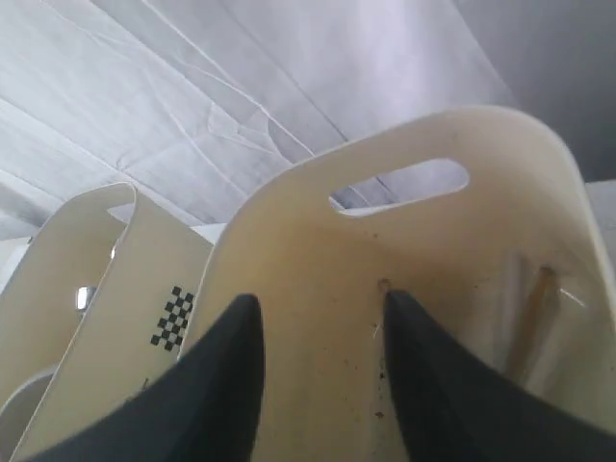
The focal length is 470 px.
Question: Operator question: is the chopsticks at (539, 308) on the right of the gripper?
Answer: yes

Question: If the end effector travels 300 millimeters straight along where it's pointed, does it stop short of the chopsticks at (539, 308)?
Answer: no

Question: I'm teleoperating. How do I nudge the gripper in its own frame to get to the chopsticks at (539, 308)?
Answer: right 144 millimeters; down 84 millimeters; forward 150 millimeters

